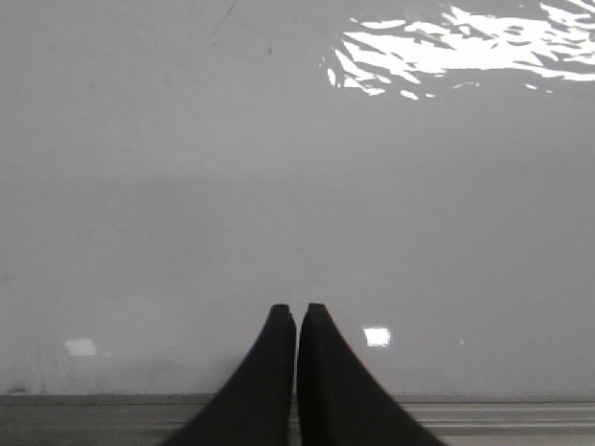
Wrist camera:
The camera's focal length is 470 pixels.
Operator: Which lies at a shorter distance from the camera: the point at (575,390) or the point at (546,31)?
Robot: the point at (575,390)
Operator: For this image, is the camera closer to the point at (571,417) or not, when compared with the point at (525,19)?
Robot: yes
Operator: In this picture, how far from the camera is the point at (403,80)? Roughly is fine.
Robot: 18 cm
